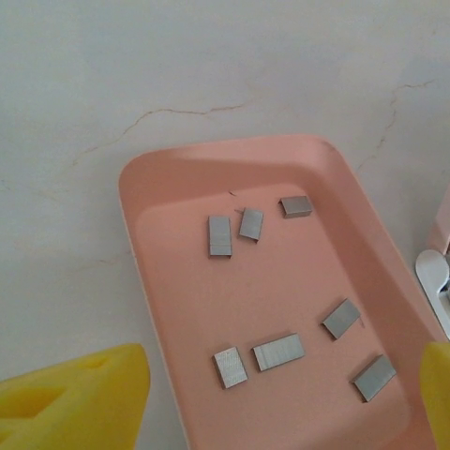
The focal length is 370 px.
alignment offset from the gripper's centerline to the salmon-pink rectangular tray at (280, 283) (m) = left 0.001, then down 0.053
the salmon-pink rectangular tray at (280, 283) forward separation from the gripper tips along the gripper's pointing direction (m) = 0.111
